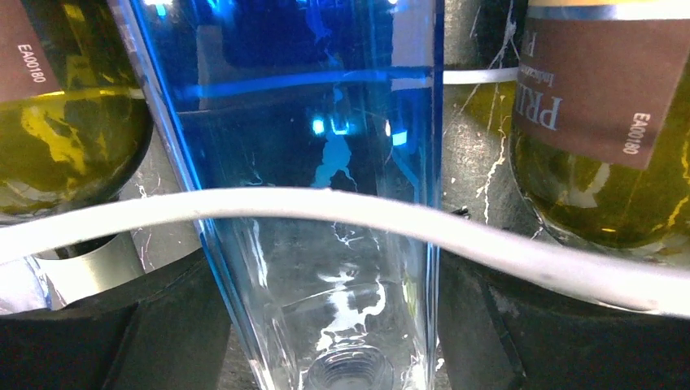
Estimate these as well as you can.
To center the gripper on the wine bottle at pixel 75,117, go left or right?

For the wine bottle at pixel 75,117, it's left.

